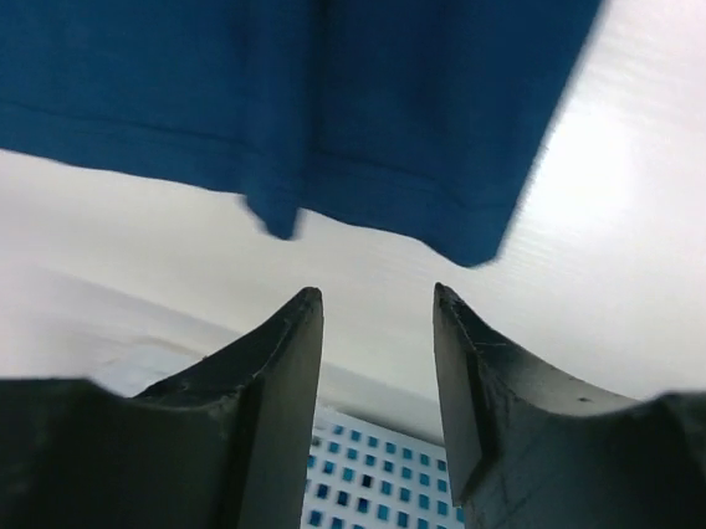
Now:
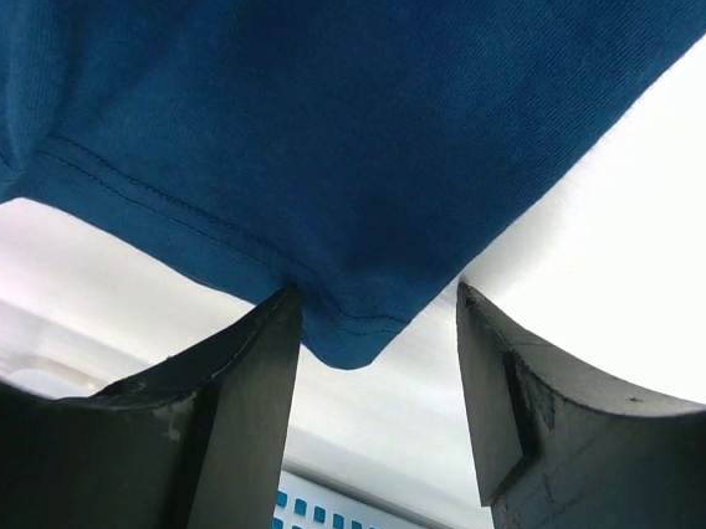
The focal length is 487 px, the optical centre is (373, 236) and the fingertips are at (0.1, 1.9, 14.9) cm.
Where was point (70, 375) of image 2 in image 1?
[174, 349]
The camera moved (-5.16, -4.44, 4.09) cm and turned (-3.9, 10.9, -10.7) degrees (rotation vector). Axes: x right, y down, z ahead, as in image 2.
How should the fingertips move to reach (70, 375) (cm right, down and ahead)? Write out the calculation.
Match in image 1: (174, 349)
Lens distortion: small
Corrected for the turn = (174, 349) rotated by (3.9, -10.9, 10.7) degrees = (42, 273)
Shift in y = 273 - 375 = -102 px
Pixels from centre = 273 - 236 = 37 px
Depth = (focal length * move down - pixels from centre * move ahead) / shift = (487 * (-4.44) - 37 * 4.09) / (-102) = (-2162.28 - 151.33) / (-102) = -2313.61 / (-102) = 22.7 cm
Right of the camera ≈ -14.4 cm
Down from the camera ≈ 6.5 cm
From the fingertips = (right, down, depth) - fingertips = (-14.4, 6.5, 22.7) - (0.1, 1.9, 14.9) = (-14.5, 4.6, 7.8) cm
Would the fingertips close on that exact spot? no
